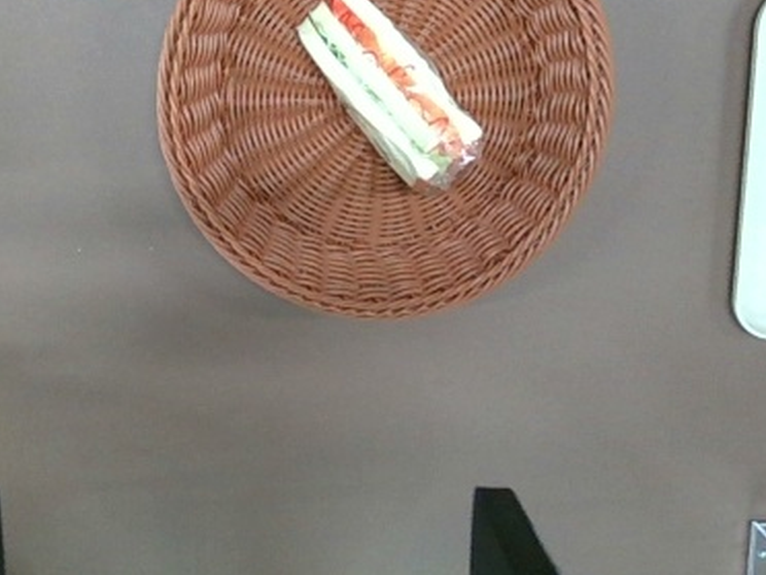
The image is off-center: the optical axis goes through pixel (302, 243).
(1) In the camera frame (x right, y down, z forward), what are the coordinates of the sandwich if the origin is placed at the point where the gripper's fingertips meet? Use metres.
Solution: (0.066, -0.148, 0.313)
